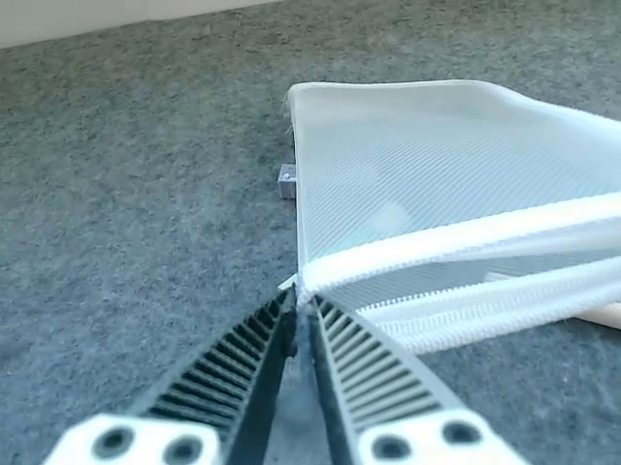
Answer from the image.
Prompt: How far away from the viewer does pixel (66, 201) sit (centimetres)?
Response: roughly 29.0 centimetres

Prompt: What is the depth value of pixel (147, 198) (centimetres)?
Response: roughly 28.6 centimetres

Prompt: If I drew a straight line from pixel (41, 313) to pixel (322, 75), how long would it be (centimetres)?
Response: roughly 25.6 centimetres

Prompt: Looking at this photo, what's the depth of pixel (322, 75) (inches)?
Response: roughly 13.8 inches

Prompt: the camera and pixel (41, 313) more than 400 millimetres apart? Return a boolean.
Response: false

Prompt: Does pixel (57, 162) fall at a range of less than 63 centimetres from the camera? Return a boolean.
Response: true

